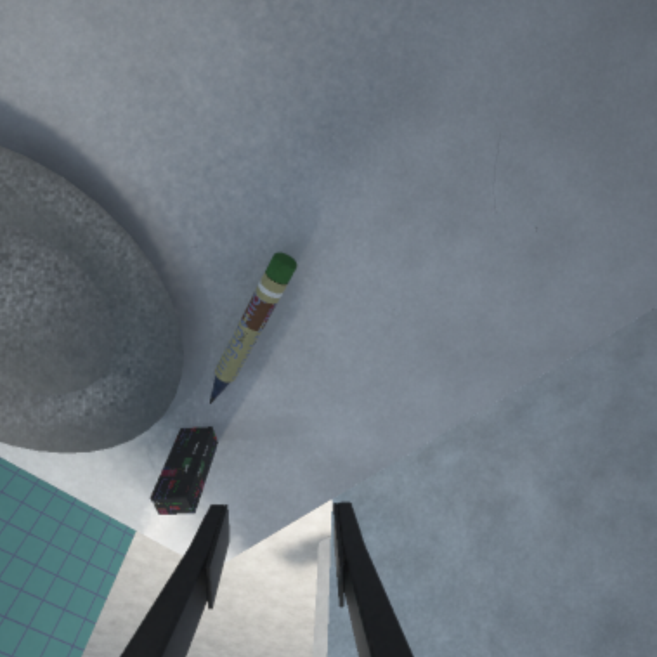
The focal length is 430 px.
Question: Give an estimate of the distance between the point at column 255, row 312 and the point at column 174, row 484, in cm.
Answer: 14.8 cm

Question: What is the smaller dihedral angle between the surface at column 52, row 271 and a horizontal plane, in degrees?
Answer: 0 degrees

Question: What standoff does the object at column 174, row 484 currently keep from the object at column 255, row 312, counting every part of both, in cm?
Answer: 3.5 cm

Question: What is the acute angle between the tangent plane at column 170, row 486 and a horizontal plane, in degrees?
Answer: 90 degrees

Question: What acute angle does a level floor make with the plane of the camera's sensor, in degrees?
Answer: 33 degrees

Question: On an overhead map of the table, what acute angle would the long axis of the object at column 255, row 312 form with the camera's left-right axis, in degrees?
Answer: 62 degrees

